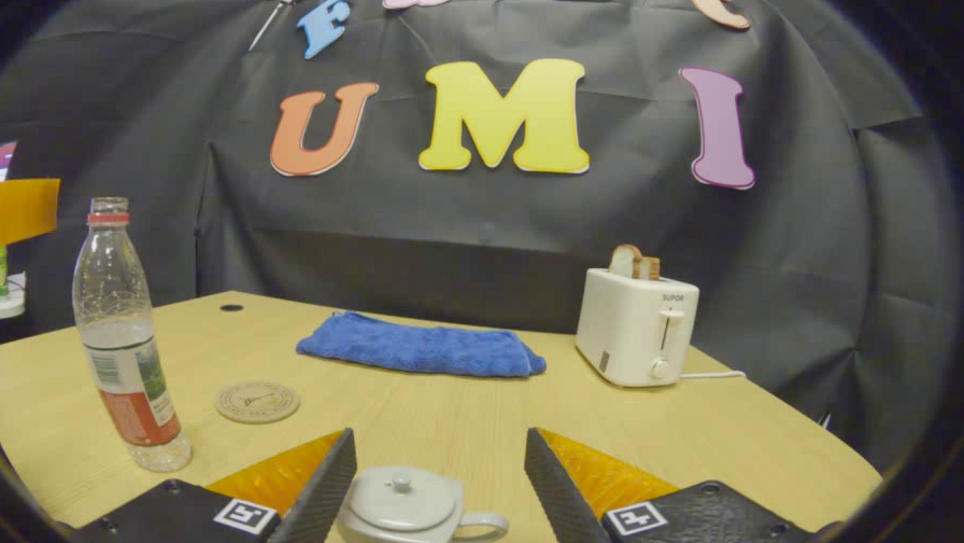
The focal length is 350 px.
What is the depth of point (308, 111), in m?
0.88
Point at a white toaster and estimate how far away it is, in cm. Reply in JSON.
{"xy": [637, 325], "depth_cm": 41.9}
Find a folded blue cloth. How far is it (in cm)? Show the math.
Position in the image: (422, 348)
Edges: (312, 333), (544, 362)
Span in the image = √((544 − 312)² + (362 − 333)²) = 234 px
Real span ≈ 35.7 cm
Depth = focal length × real span / span in the image = 350 × 35.7 / 234 = 53.4 cm
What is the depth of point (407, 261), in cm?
81.2
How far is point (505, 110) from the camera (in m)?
0.66
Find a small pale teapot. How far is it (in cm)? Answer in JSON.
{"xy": [409, 520], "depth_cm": 12.3}
